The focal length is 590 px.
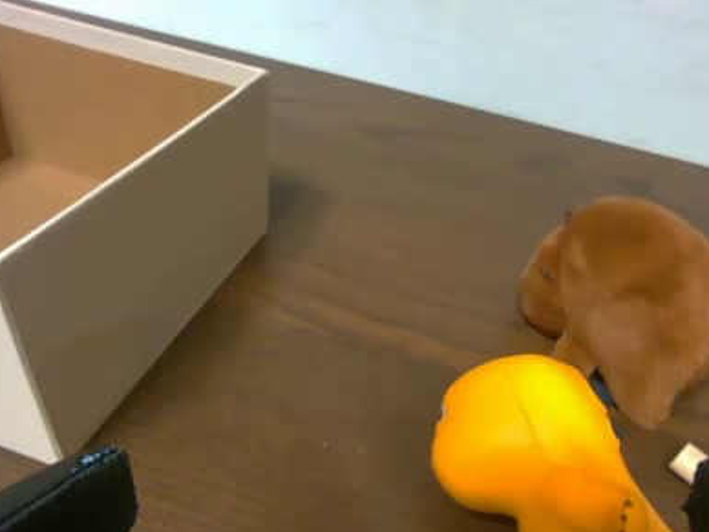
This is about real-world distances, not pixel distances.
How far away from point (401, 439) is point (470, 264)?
5.64 inches

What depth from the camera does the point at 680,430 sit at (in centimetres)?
28.0

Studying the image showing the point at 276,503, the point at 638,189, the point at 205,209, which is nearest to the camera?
the point at 276,503

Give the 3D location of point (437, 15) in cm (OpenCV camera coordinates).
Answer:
(7.7, -22.8, 54.0)

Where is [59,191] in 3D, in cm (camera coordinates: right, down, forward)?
(-18.2, -4.6, 38.6)

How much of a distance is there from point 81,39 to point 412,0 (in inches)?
12.19

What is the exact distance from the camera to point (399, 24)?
0.557m

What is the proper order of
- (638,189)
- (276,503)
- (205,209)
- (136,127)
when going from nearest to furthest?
1. (276,503)
2. (205,209)
3. (136,127)
4. (638,189)

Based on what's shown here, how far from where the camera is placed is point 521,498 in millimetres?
197

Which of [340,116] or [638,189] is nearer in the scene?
[638,189]

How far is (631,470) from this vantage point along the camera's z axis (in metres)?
0.259

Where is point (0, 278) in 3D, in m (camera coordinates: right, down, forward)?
(-0.103, 0.004, 0.183)

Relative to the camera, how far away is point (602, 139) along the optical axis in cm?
54.6

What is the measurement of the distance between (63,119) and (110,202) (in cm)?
18.5

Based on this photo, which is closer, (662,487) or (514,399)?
(514,399)

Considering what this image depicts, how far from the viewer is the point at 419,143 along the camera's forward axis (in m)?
0.497

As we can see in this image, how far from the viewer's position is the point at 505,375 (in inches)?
8.68

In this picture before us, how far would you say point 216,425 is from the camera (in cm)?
26.2

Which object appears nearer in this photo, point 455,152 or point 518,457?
point 518,457

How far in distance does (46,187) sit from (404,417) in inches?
10.69

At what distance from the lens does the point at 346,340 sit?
1.014 feet

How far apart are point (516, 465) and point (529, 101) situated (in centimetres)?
43.7

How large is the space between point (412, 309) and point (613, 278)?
0.367ft
